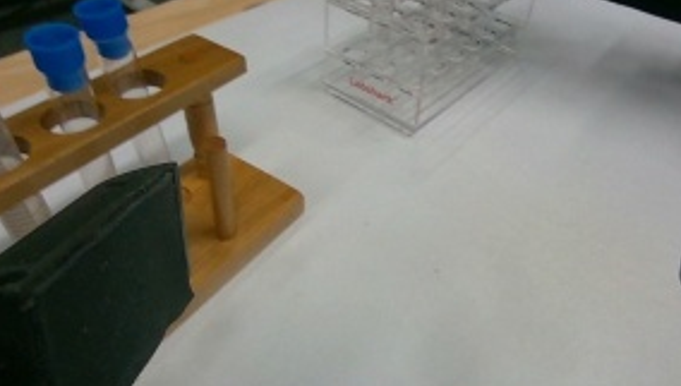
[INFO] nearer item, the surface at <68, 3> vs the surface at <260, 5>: the surface at <260, 5>
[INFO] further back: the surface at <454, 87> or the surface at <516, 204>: the surface at <454, 87>
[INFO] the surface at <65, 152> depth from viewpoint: 19 cm
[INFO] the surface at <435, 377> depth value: 22 cm
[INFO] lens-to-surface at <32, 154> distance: 19 cm
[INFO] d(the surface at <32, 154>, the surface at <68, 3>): 190 cm
